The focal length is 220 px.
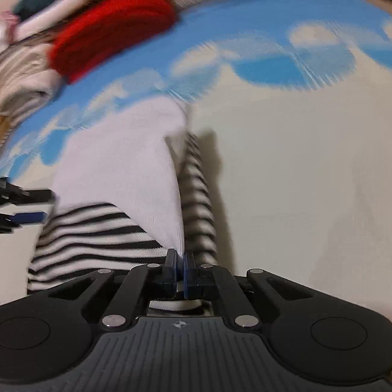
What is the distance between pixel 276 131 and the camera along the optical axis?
11.39 inches

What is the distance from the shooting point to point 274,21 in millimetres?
490

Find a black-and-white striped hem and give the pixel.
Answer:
[93, 234]

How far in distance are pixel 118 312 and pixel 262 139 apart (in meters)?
0.282

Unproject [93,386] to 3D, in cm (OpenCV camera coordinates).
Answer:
(-2.0, 3.9, 3.0)

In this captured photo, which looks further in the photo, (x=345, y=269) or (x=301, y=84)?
(x=301, y=84)

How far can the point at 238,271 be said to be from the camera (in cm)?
21.8

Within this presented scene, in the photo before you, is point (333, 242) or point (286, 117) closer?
point (333, 242)

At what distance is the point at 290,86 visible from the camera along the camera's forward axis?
0.326 meters

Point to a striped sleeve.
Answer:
(198, 196)

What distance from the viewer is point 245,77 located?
38.1cm

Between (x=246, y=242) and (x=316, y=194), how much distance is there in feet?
0.315

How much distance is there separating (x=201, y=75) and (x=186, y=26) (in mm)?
477

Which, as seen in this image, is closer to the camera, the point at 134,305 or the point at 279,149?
the point at 134,305

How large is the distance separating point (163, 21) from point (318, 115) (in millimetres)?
749

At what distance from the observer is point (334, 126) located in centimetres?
25.7

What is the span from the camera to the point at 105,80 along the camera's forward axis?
68.4 cm

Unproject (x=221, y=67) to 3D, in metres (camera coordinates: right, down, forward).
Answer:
(0.059, -0.280, 0.435)

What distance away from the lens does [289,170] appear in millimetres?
253
